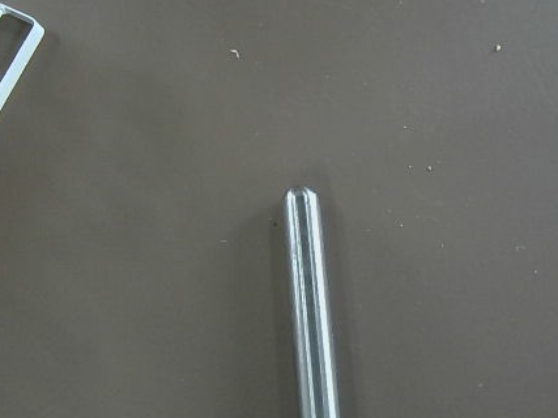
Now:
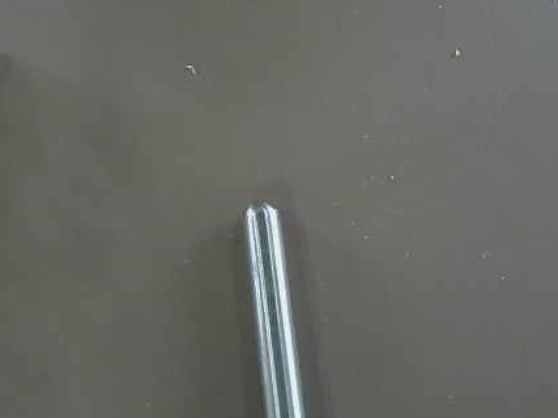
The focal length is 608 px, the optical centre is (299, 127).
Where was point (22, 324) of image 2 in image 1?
[64, 295]
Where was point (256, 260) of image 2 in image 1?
[295, 242]
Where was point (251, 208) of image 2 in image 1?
[291, 191]
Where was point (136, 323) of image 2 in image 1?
[175, 298]
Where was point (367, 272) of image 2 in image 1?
[403, 259]
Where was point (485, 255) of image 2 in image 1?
[519, 248]
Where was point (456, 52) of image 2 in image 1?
[497, 47]
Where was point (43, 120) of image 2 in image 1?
[90, 97]
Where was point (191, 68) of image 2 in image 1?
[235, 52]
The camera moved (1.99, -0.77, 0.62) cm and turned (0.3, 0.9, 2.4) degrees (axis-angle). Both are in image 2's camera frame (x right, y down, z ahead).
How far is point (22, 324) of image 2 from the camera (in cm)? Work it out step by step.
Match in image 1: (64, 295)
Lens distortion: small
With the camera's turn undone = (64, 295) rotated by (-0.3, -0.9, -2.4) degrees = (60, 309)
Shift in x = 60 - 22 = 38 px
Pixels from centre = 60 - 299 = -239 px
Depth = (focal length × move right - pixels from centre × move ahead) / shift = (608 × 1.99 - (-239) × 0.62) / 38 = (1209.92 - (-148.18)) / 38 = 1358.1 / 38 = 35.7 cm
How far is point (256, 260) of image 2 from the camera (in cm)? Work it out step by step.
Match in image 1: (295, 242)
Lens distortion: small
With the camera's turn undone = (295, 242) rotated by (-0.3, -0.9, -2.4) degrees = (290, 246)
Shift in x = 290 - 256 = 34 px
Pixels from centre = 290 - 299 = -9 px
Depth = (focal length × move right - pixels from centre × move ahead) / shift = (608 × 1.99 - (-9) × 0.62) / 34 = (1209.92 - (-5.58)) / 34 = 1215.5 / 34 = 35.8 cm
